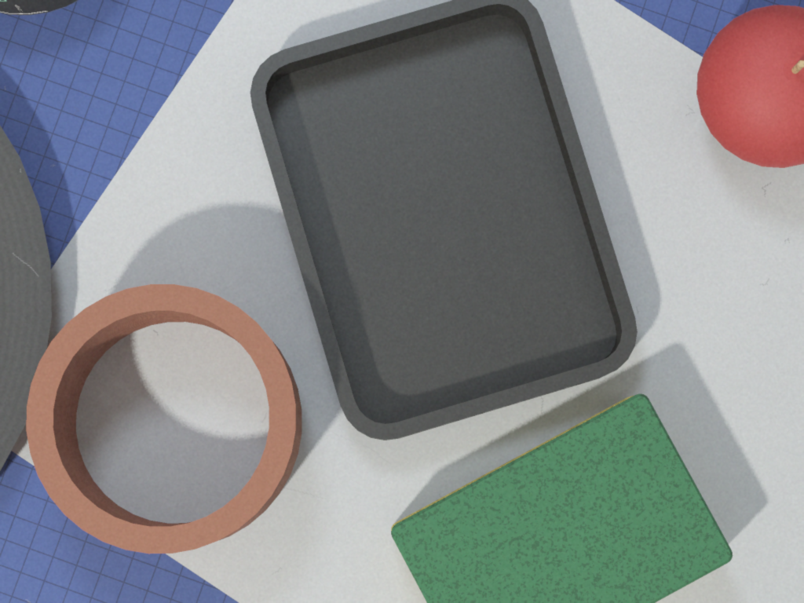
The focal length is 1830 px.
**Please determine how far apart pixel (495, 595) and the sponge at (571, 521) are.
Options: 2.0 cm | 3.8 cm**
3.8 cm

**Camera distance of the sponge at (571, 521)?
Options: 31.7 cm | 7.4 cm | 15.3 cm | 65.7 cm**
65.7 cm

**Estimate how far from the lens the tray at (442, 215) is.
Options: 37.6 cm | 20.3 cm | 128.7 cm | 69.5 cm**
69.5 cm

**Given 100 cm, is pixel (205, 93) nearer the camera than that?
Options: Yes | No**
Yes

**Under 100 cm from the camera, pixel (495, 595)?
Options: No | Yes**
Yes

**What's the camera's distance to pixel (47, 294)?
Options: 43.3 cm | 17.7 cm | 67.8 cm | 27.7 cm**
67.8 cm

